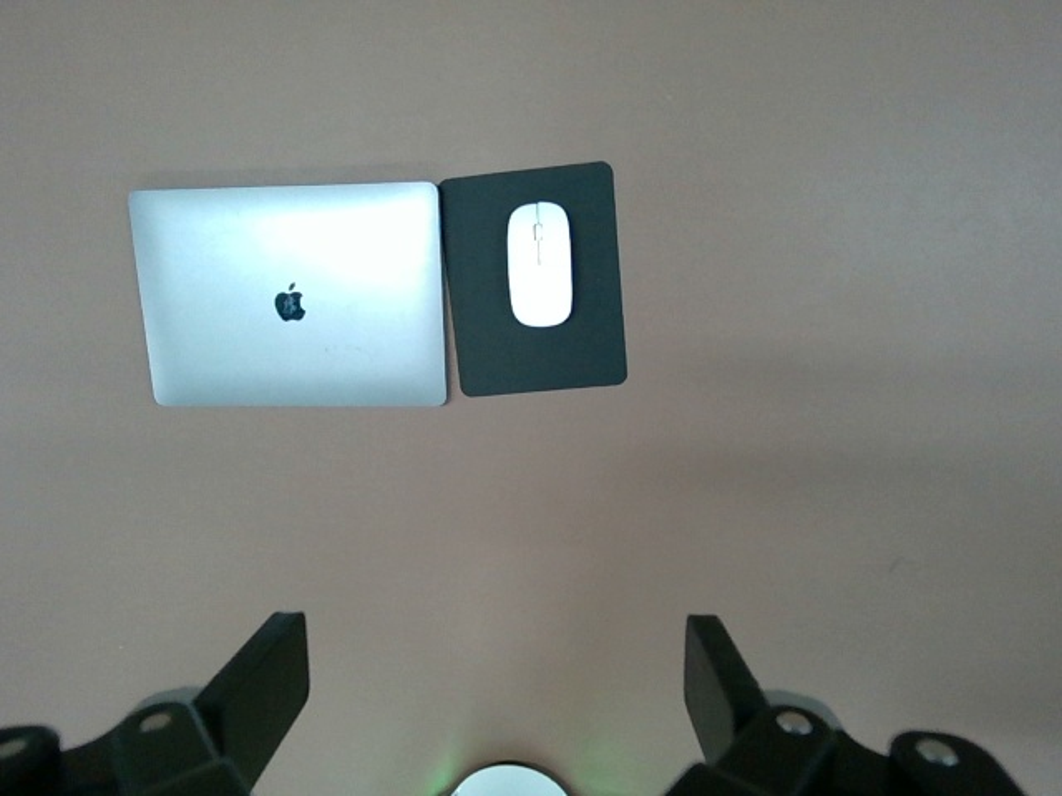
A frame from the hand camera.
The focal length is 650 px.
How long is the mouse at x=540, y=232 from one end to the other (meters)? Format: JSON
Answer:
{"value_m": 0.116}
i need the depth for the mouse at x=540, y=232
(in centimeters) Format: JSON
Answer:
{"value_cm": 59.3}
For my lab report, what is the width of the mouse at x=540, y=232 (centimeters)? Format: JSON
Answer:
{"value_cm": 5.9}
